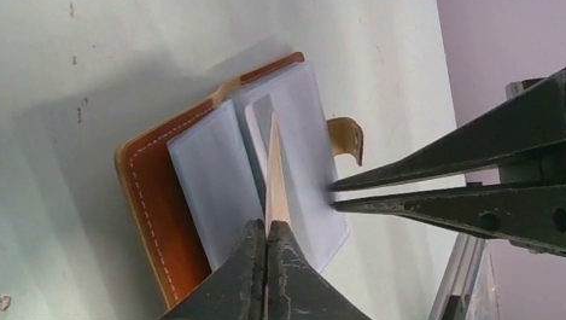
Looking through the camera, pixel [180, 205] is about 154mm away.
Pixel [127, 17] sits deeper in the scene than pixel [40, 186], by 32mm.
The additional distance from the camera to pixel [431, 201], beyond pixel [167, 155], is 60mm.
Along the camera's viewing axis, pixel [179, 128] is 161mm out.
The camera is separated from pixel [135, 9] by 176mm.
